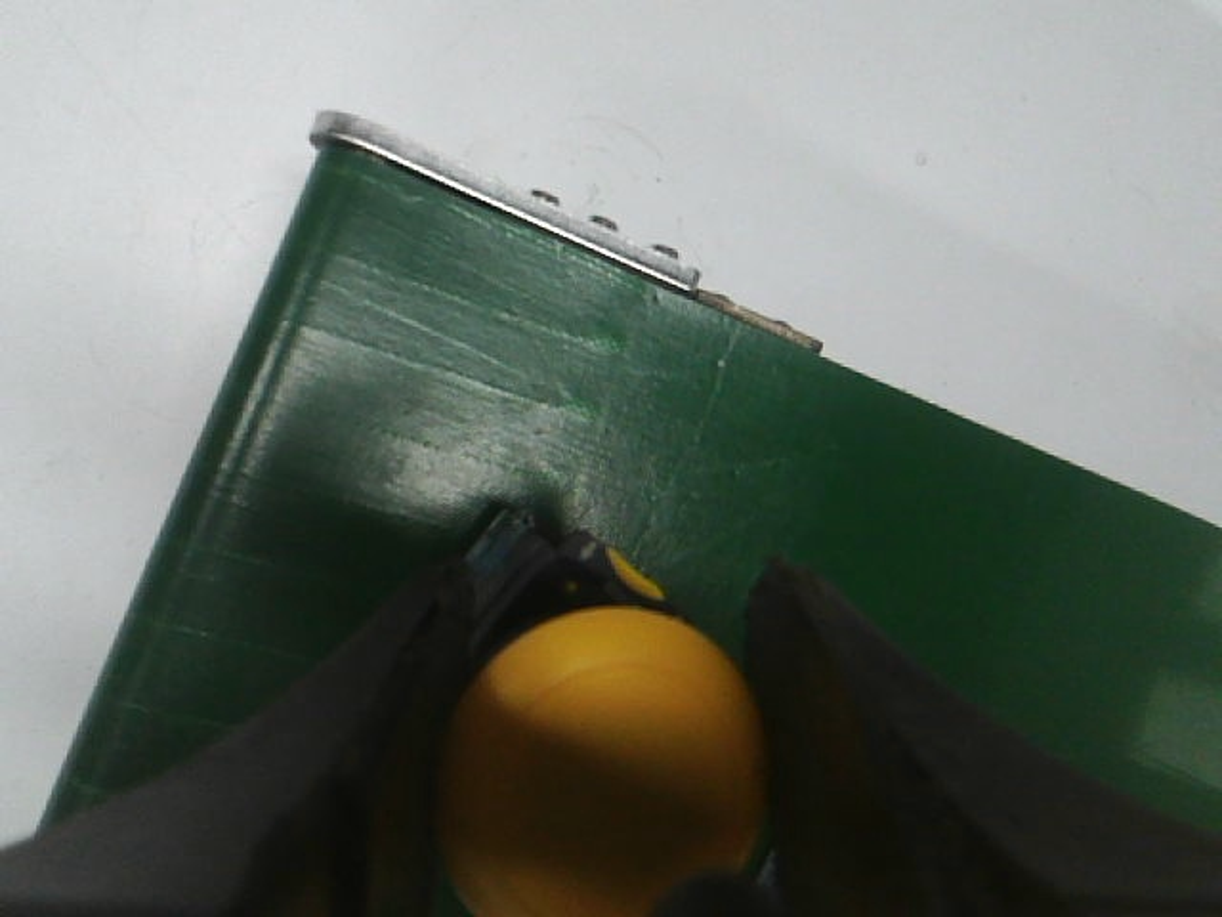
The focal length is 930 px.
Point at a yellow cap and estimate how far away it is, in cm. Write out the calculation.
Position in the image: (604, 759)
Edges: (443, 762), (762, 762)
Size in the image = 762 − 443 = 319 px
Physical size ≈ 3.8 cm
Distance from the camera = focal length × physical size ÷ size in the image = 930 × 3.8 ÷ 319 = 11.1 cm
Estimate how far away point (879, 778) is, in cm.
8.4
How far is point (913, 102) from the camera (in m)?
0.29
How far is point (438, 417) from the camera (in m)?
0.18
